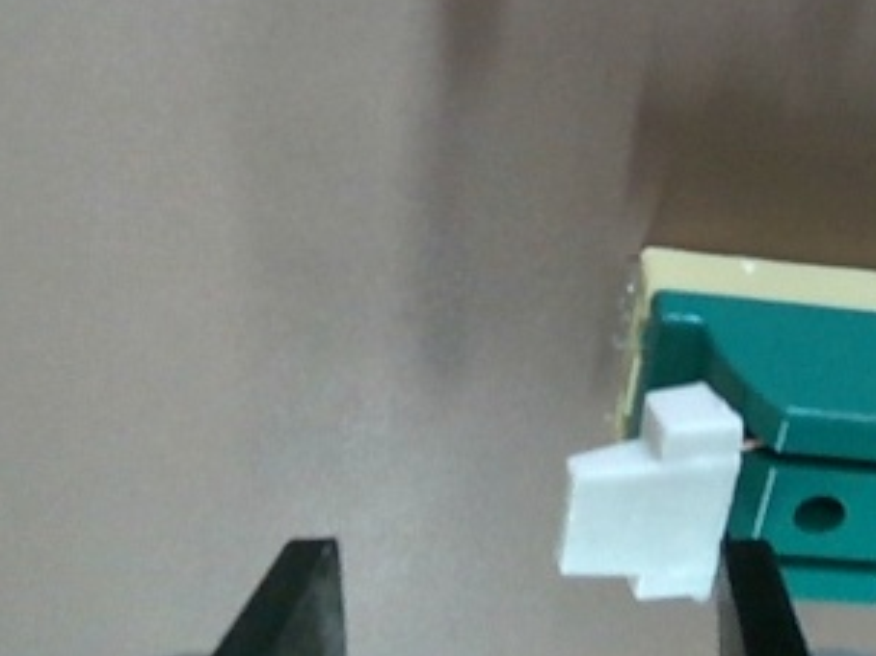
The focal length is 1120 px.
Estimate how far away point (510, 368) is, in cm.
22.8
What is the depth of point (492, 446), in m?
0.237
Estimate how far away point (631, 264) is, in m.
0.218
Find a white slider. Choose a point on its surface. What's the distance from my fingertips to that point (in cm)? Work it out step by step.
Where the fingertips would meet: pixel (526, 608), depth ≈ 16.4 cm
White slider: pixel (646, 515), depth ≈ 18.3 cm
Forward = object depth - fingertip depth = 18.3 - 16.4 = 1.9 cm
Right of the fingertips ≈ 1.8 cm
Down from the fingertips ≈ -0.8 cm
Total distance = √(forward² + right² + down²) = √(1.9² + 1.8² + (-0.8)²) = 2.7 cm
